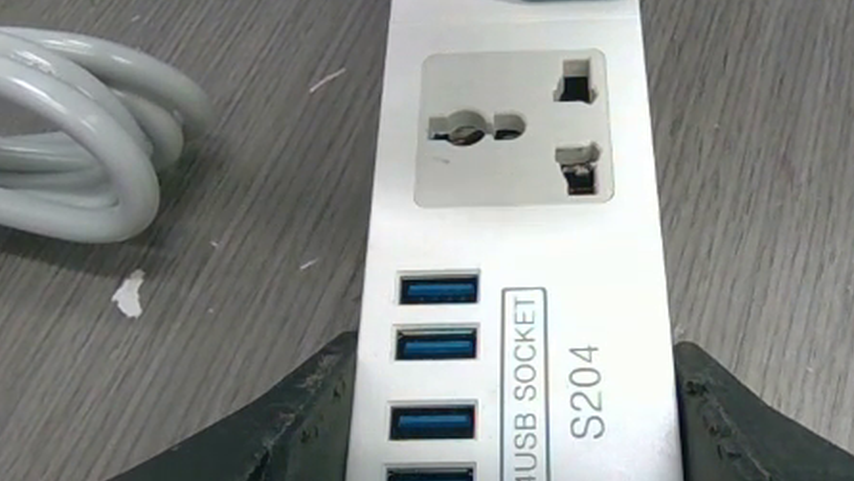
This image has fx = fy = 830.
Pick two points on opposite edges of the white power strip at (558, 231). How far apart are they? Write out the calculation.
Actual size ~ 4.8 cm
Edge pixels: (372, 215), (662, 240)
Size in pixels = sqrt((662 - 372)**2 + (240 - 215)**2) = 291 px
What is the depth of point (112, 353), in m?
0.164
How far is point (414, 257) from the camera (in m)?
0.133
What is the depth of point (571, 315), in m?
0.128
